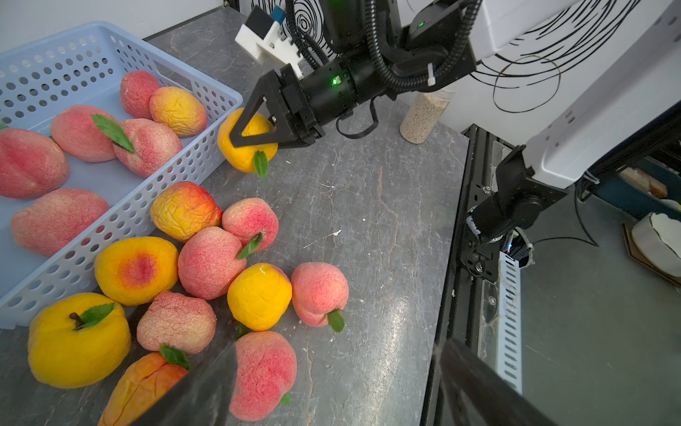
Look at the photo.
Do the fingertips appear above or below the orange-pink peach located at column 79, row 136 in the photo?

below

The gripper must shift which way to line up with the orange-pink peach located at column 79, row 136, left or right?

left

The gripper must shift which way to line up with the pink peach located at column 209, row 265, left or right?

left

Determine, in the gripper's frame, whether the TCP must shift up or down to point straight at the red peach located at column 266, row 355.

down

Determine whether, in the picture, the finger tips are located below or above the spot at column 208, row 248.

below

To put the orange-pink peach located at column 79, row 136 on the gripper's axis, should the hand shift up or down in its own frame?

up

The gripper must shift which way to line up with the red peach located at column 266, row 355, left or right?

left

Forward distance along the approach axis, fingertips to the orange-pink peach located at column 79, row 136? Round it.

24 centimetres

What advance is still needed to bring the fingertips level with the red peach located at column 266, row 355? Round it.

8 centimetres

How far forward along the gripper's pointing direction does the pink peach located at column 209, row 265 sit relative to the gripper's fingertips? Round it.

14 centimetres

